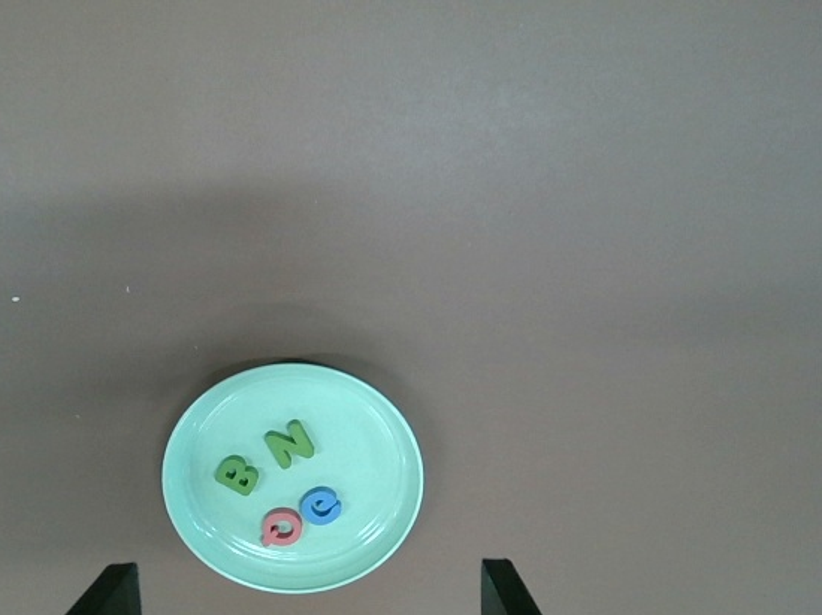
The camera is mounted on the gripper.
How far apart are the fingertips and the mint green plate located at (366, 459)? Reply in plain English.

About 11.7 inches straight-line.

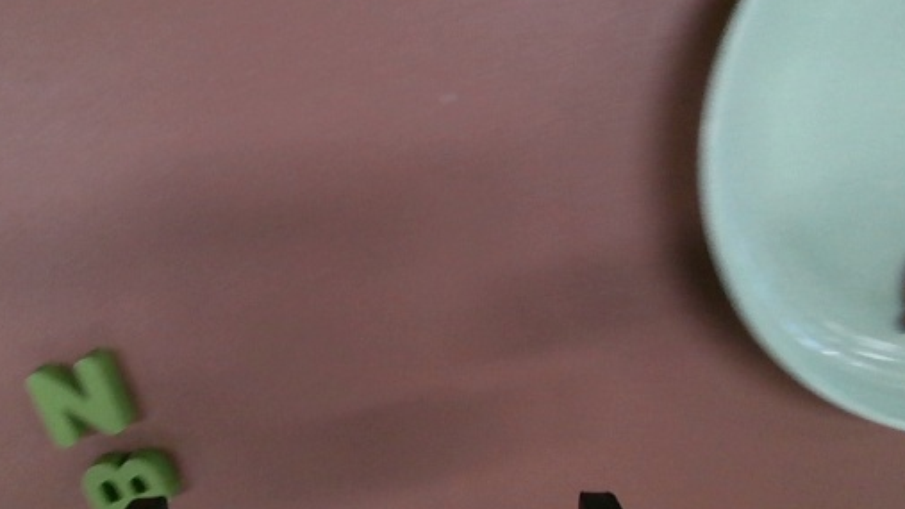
How far apart are the fingertips and the mint green plate located at (846, 125)? Reply in plain English.

About 7.4 inches straight-line.

